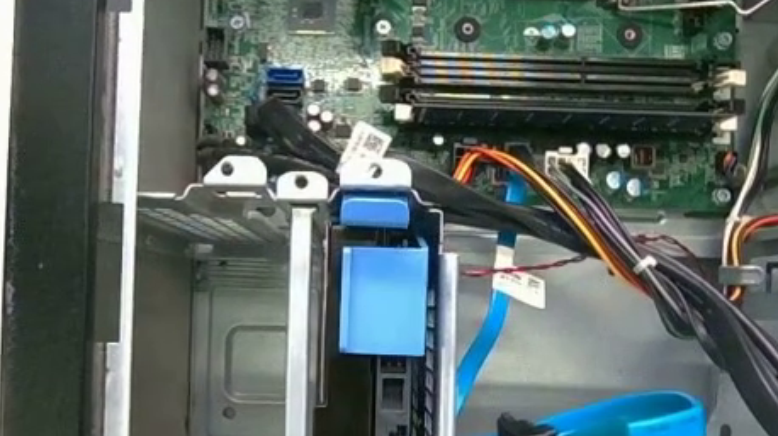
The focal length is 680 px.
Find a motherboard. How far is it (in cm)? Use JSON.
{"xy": [428, 2], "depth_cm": 30.8}
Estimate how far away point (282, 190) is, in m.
0.16
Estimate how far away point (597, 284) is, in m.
0.32
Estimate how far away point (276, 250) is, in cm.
31.0
